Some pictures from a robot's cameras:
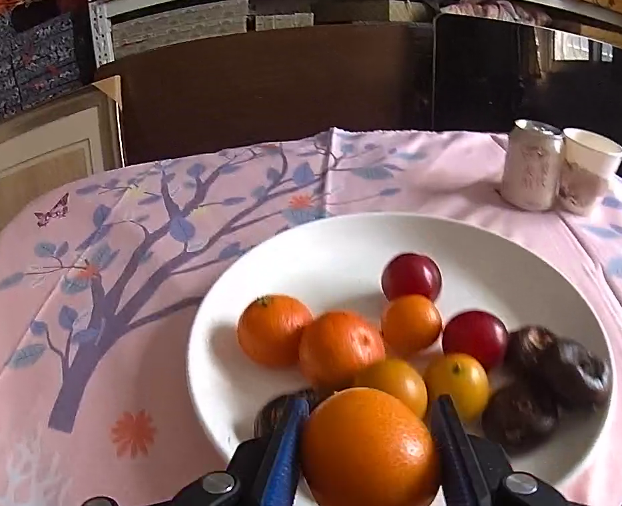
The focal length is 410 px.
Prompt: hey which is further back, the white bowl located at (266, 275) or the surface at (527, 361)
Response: The white bowl located at (266, 275) is deeper.

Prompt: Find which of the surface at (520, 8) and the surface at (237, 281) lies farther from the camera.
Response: Probably the surface at (520, 8).

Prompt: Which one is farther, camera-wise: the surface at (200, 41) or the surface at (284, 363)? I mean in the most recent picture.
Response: The surface at (200, 41) is further away.

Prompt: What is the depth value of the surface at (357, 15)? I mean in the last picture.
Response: Looks like 106.8 cm.

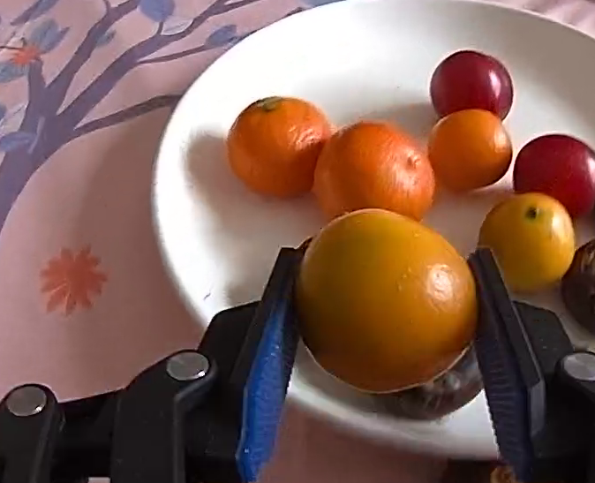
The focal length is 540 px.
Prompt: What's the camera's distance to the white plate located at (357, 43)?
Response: Somewhere near 28.4 cm.

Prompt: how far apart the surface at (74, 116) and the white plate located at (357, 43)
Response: That's roughly 16.9 cm.

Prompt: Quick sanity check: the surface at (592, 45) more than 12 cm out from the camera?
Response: yep

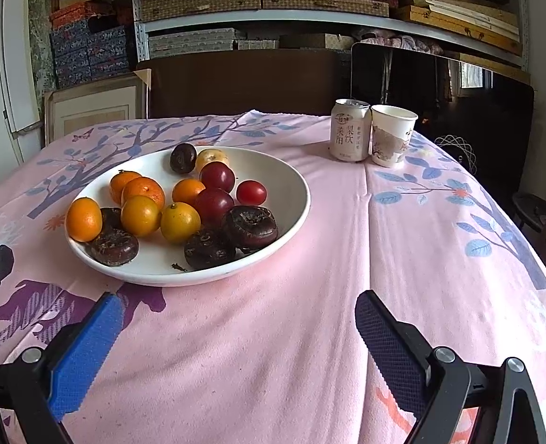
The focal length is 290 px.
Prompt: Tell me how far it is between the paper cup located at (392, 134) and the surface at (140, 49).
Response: It comes to 121.2 cm.

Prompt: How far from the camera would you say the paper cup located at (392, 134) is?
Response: Its depth is about 38.7 cm.

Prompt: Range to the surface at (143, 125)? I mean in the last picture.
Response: Depth: 58.6 cm.

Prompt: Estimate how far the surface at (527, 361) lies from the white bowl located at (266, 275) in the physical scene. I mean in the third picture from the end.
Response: 18.3 cm or so.

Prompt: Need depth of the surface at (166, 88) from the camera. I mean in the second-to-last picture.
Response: The camera is 29.9 cm from the surface at (166, 88).

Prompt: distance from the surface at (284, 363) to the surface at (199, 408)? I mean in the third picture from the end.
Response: About 6.2 cm apart.

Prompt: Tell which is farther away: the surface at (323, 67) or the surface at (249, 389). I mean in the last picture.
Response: The surface at (323, 67) sits farther back.

